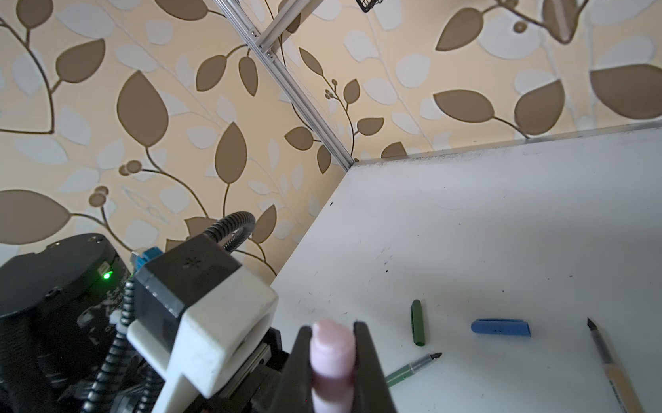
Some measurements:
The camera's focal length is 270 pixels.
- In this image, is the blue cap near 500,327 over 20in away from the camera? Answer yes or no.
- No
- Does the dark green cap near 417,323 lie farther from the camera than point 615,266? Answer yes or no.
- Yes
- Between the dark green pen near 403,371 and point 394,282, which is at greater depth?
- Point 394,282
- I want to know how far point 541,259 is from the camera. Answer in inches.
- Approx. 13.3in
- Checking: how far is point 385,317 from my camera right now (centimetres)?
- Approx. 42.8cm
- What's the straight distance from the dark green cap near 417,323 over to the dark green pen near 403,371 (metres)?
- Approx. 0.060m
